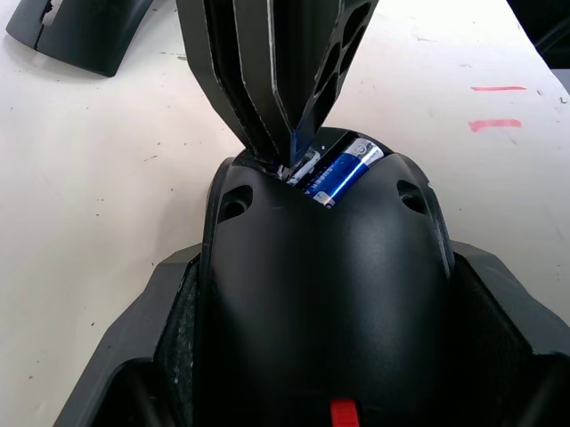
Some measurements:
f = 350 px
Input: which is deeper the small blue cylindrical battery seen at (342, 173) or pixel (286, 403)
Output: The small blue cylindrical battery seen at (342, 173)
